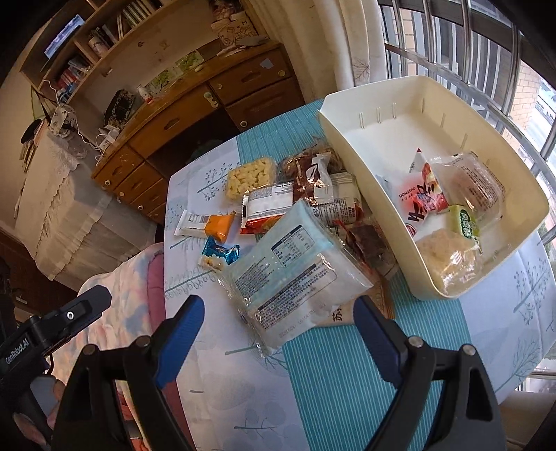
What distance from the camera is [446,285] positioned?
14.5 cm

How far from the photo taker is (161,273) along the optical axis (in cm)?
60.3

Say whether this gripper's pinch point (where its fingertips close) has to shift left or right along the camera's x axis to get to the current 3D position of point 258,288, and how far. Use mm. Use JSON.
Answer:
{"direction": "left", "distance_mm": 25}

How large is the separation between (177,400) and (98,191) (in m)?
1.236

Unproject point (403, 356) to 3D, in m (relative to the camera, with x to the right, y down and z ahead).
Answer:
(0.048, 0.045, 0.062)

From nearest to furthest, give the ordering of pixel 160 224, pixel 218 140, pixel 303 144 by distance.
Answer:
pixel 303 144, pixel 218 140, pixel 160 224

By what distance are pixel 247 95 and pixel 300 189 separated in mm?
787

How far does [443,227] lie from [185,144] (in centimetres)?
148.6

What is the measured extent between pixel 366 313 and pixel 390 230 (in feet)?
0.468

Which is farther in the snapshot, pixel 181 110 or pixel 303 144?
pixel 181 110

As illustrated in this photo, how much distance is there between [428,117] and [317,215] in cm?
32.6

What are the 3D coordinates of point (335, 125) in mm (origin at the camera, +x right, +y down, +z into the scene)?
(98, -196, 319)

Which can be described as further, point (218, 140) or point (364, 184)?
point (218, 140)

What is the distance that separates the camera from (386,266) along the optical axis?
0.775 ft

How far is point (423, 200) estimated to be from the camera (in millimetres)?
204

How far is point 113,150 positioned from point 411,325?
1.284 metres

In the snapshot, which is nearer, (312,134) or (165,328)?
(165,328)

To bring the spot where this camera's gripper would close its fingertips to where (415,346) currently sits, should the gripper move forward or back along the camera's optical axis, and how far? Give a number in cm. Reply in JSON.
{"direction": "back", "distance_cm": 6.4}

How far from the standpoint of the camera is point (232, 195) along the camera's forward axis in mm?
340

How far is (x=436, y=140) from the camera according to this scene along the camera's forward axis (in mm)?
269

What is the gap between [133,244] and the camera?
3.990 ft

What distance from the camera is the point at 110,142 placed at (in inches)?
34.19

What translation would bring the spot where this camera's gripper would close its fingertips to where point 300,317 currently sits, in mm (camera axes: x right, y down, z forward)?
(22, 48, 88)

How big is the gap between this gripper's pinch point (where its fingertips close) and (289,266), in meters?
0.102

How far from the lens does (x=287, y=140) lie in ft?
1.261

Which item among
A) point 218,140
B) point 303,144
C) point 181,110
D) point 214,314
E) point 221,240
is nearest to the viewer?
point 214,314

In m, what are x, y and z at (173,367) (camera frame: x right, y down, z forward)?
(-0.045, 0.054, 0.070)
